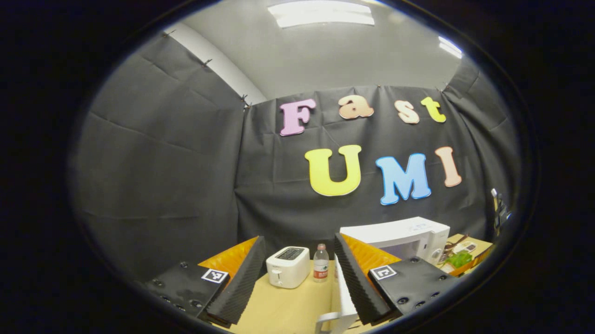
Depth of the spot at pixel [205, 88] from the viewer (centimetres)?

About 74.9 centimetres

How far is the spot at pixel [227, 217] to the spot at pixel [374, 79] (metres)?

About 2.992 metres

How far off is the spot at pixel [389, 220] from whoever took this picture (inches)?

About 26.5 inches

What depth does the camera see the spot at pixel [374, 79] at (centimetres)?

About 187.5 centimetres

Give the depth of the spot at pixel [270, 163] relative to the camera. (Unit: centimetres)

About 98.2 centimetres

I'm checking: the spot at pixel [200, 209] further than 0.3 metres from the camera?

Yes

